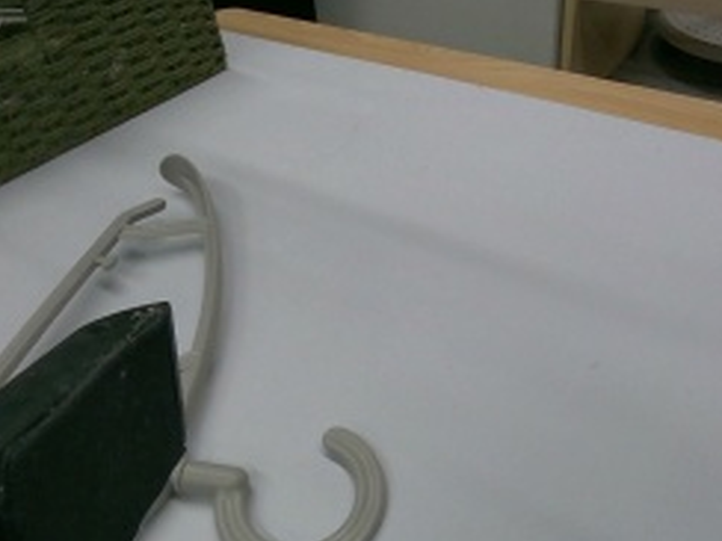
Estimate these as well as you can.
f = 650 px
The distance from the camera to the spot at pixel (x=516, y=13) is 151.3 centimetres.
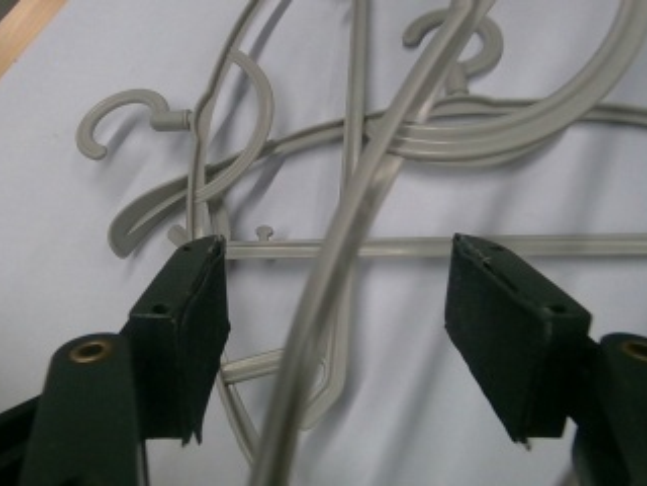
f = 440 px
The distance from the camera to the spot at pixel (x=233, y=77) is 31.8 centimetres.
